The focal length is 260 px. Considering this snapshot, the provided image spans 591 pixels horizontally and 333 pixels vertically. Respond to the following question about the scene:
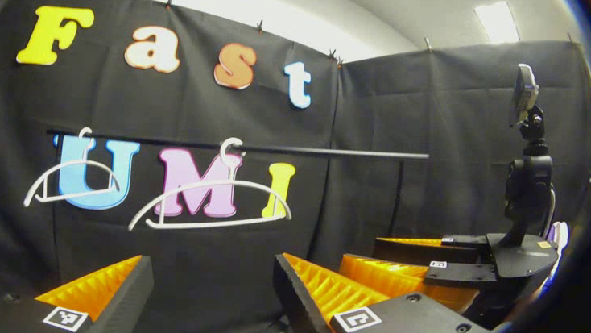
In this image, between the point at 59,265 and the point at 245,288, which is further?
the point at 245,288

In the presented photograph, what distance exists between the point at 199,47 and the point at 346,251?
134.9 cm

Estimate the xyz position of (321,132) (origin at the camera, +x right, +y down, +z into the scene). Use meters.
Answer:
(0.144, -0.198, 1.364)

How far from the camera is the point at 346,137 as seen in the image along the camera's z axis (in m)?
1.232

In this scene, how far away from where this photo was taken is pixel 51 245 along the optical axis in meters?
0.600

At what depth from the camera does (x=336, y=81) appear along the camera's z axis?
137.4 cm

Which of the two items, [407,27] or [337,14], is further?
[407,27]

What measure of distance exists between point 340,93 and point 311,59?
292 millimetres

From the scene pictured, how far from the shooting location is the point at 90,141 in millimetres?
678

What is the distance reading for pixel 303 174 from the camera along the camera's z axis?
1.313m

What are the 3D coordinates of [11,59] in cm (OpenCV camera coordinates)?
(-102.1, -44.7, 42.4)

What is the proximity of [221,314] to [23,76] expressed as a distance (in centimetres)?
151.5

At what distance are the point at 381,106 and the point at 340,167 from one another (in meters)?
0.424

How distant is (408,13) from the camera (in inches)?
88.77

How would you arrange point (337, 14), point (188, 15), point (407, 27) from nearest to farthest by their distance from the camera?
point (188, 15) → point (337, 14) → point (407, 27)

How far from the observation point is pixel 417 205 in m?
1.129

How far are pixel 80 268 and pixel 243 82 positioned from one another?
3.807 ft

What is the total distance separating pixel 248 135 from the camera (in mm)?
1113

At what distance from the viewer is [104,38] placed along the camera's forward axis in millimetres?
681

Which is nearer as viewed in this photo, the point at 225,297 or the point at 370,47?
the point at 225,297

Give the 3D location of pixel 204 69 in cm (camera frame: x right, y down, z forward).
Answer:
(-36.7, -46.8, 97.1)

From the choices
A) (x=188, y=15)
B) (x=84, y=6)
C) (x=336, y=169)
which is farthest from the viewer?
(x=336, y=169)

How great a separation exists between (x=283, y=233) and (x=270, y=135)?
54.7 cm
